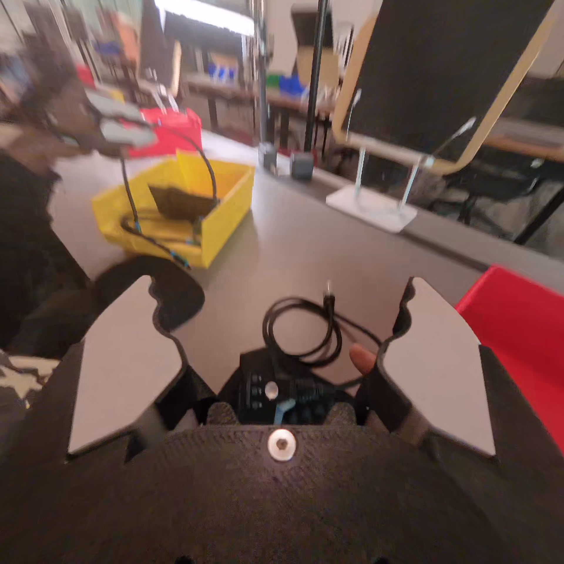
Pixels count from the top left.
Of the black switch at (257, 389) and the red bin at (518, 320), the more remote from the camera is the red bin.
The distance between the camera and the yellow bin at (226, 219) comes out to 47.8 cm.
The depth of the spot at pixel (497, 289) exceeds that of the spot at pixel (21, 39) by 11.9 cm.
Judging by eye, the spot at pixel (74, 175) is 70.9 cm from the camera.
In this image, the depth of the spot at pixel (543, 123) is roughly 163.3 cm.
